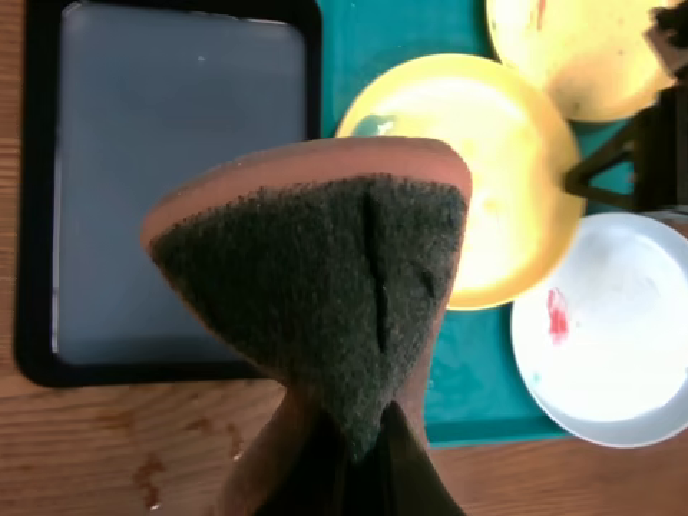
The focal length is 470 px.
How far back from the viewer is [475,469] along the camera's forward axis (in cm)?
36.9

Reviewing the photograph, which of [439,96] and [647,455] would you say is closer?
[439,96]

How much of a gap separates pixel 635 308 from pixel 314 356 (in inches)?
15.79

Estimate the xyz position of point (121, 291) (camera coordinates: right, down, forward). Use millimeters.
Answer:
(-153, 23, 324)

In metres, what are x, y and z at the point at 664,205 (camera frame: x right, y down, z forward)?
(0.171, -0.028, 0.241)

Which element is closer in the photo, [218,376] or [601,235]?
[218,376]

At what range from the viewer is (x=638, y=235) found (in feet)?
1.278

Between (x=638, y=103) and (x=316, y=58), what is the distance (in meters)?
0.273

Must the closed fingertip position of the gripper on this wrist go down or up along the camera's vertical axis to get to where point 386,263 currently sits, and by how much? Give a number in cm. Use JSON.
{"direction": "up", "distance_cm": 3.3}

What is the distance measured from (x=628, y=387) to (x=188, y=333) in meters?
0.358

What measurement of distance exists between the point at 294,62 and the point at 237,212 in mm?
309

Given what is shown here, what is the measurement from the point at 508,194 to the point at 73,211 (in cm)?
30.8

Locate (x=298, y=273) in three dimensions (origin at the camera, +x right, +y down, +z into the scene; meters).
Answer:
(-0.007, 0.003, 0.078)

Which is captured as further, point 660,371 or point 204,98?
point 660,371

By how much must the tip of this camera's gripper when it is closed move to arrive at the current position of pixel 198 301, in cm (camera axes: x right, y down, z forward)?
(-2.8, -2.6, -1.1)

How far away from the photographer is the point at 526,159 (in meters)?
0.349

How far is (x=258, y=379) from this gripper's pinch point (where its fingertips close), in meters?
0.260

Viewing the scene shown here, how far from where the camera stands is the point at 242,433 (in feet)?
1.110

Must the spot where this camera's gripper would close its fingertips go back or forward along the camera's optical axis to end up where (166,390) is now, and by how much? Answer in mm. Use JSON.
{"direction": "forward", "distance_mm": 236}

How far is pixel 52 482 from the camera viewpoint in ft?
1.034

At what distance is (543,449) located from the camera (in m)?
0.381

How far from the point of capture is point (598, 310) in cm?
38.4

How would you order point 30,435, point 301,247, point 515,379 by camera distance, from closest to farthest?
point 301,247 → point 30,435 → point 515,379

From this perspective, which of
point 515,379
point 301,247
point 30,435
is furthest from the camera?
point 515,379

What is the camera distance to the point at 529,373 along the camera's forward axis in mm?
371

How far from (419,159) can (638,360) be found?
0.400m

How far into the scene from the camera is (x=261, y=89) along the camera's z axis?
13.70 inches
